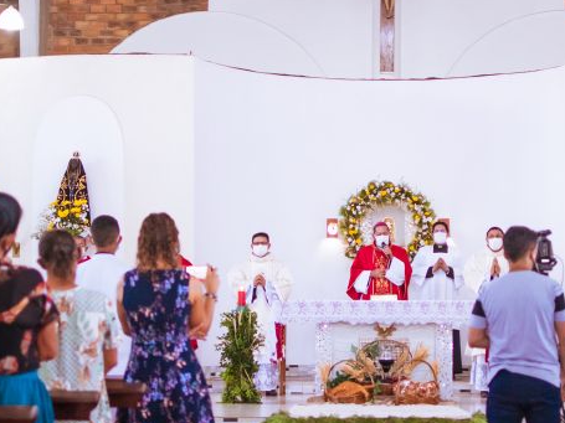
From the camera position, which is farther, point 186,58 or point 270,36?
point 270,36

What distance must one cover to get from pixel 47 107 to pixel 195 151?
1.55 meters

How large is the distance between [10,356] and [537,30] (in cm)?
1204

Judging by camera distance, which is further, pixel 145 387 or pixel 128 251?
pixel 128 251

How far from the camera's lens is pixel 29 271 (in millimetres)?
3874

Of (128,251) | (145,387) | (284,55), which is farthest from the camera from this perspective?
(284,55)

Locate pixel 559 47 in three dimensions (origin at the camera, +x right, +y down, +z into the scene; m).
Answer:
(3.27, -1.94, 14.94)

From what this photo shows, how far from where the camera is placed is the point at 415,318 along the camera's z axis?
9.94 metres

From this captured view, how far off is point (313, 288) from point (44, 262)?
28.6 ft

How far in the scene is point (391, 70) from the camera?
15.0m

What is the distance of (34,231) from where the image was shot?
41.6 feet

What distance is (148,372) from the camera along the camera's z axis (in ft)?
18.3

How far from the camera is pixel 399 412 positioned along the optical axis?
340 inches

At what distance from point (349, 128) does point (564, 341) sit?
298 inches

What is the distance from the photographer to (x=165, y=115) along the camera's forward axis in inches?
499

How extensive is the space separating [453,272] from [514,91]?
203 centimetres

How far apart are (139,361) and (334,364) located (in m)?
4.45

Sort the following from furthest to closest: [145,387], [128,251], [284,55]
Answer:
[284,55], [128,251], [145,387]

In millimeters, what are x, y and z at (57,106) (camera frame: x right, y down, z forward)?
(-2242, -1054, 12803)

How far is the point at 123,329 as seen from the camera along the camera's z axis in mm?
5570

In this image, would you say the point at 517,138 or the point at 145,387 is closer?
the point at 145,387

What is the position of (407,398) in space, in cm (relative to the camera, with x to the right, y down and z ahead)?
(92, 138, 933)

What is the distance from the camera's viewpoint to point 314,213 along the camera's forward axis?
44.2 ft
